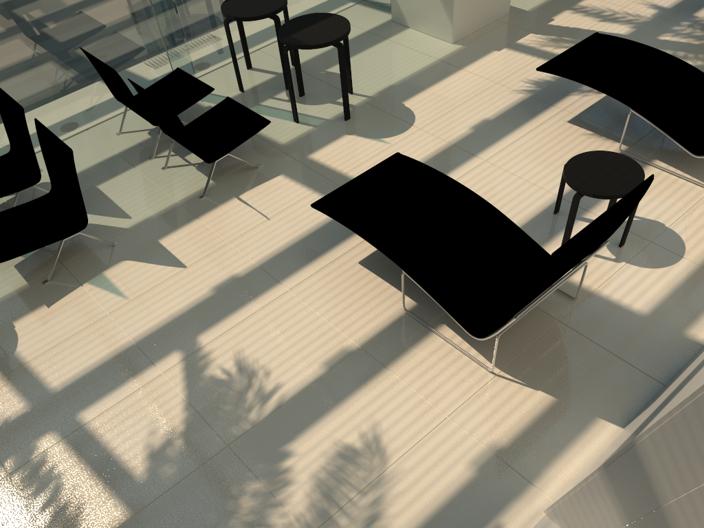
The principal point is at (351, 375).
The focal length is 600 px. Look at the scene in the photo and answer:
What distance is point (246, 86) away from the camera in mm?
6626

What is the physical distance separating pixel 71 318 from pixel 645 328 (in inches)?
165

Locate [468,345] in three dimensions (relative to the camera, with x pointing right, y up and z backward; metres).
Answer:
(0.80, 0.21, -4.12)

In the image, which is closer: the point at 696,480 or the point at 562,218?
the point at 696,480

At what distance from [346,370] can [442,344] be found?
0.69 meters

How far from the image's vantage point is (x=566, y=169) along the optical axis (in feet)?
14.4

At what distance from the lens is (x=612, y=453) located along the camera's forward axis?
2736 mm

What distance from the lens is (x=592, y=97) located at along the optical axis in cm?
589

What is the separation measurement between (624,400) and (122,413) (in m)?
3.25

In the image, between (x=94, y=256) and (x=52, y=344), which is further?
(x=94, y=256)

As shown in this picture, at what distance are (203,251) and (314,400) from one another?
1856 mm

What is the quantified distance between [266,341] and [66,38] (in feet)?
12.9

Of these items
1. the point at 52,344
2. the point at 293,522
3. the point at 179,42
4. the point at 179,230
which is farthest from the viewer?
the point at 179,42

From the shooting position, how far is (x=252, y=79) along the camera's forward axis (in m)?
6.71

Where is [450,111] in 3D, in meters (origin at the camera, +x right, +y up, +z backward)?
(0.98, 2.62, -5.95)

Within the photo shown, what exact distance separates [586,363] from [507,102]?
334 centimetres

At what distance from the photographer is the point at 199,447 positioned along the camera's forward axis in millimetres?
3794

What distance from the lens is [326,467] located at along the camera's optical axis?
11.9ft

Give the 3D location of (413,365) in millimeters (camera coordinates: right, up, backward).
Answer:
(416, 68, -4048)

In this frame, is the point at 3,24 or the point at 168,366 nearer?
the point at 168,366

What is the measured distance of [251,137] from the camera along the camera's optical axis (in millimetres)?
5967

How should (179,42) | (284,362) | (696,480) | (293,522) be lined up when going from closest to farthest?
(696,480) < (293,522) < (284,362) < (179,42)

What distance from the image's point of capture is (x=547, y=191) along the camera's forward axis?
5073 millimetres
